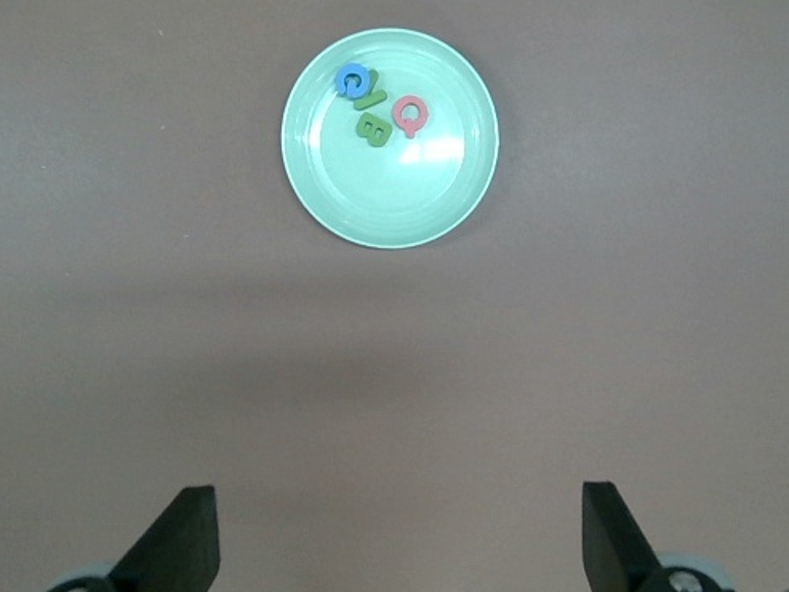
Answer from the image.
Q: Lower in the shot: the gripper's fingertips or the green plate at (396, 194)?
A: The gripper's fingertips
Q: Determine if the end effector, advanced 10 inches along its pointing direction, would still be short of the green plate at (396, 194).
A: Yes
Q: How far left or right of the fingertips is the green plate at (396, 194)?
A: Left by 2.7 centimeters
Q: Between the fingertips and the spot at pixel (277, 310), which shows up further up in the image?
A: The spot at pixel (277, 310)
